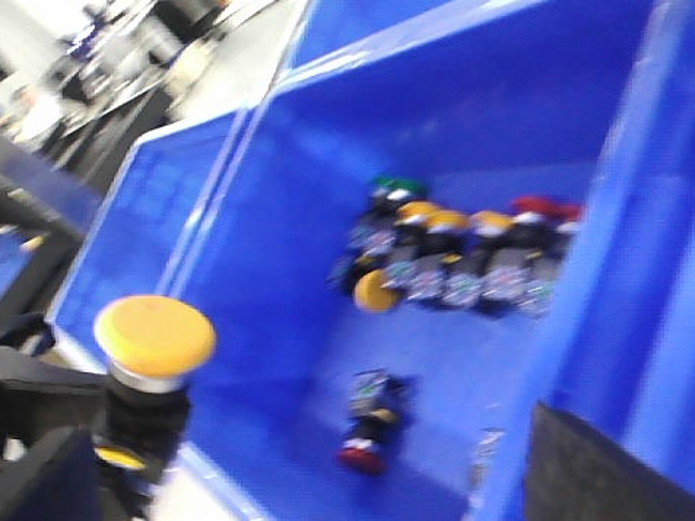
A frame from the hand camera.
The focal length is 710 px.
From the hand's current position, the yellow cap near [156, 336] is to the left.
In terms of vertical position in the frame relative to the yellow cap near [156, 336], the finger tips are further down.
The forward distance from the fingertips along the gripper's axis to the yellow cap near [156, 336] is 13 centimeters.
